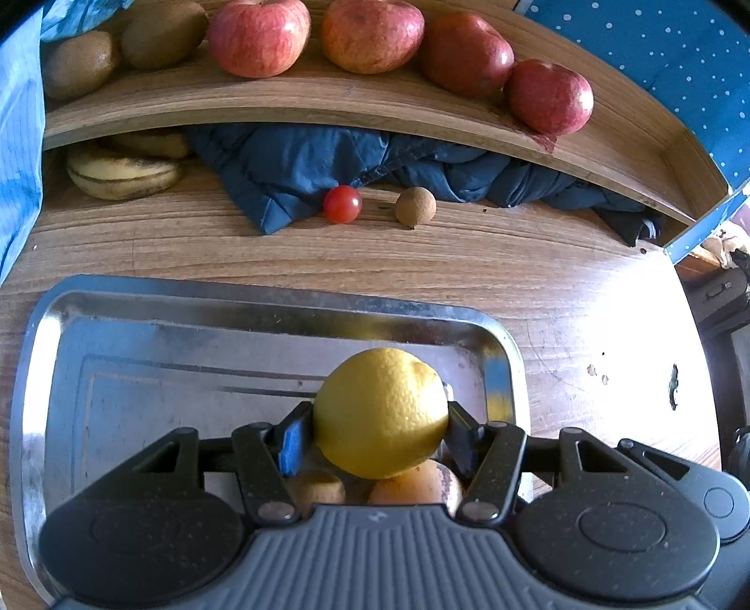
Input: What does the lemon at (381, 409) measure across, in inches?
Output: Approximately 1.9 in.
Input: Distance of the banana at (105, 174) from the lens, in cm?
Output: About 16.0 cm from the camera.
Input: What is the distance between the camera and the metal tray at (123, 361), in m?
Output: Maybe 0.150 m.
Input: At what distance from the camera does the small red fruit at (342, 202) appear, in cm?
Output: I'd say 20.3 cm.
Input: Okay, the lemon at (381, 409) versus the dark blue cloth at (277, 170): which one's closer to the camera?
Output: The lemon is closer.
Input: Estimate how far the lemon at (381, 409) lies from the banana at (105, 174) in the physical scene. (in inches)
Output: approx 8.9 in
